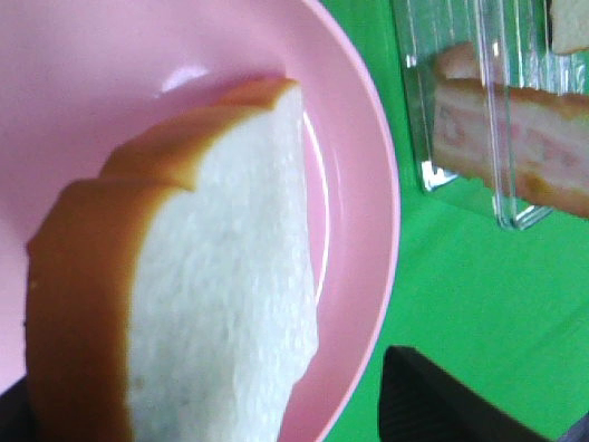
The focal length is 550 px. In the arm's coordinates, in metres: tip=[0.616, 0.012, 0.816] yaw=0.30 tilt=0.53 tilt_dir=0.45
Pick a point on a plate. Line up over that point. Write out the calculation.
Plate: at (7, 99)
Where the gripper would land: (110, 278)
Error right in the image ≈ -0.027 m
Error up in the image ≈ 0.058 m
Image right, in the arm's axes = (cos(yaw), sin(yaw)) = (cos(0.30), sin(0.30)) = (0.955, 0.296)
Image up, in the arm's axes = (-sin(yaw), cos(yaw)) = (-0.296, 0.955)
Move = error right × image right + error up × image up = -0.027 × (0.955, 0.296) + 0.058 × (-0.296, 0.955) = (-0.043, 0.047) m
Target = tip + move = (0.616, 0.012) + (-0.043, 0.047) = (0.573, 0.059) m
Distance to move = √((-0.043)² + 0.047²) = 0.064 m
Lined up already (within 0.02 m)? 0.064 ≥ 0.02, so no
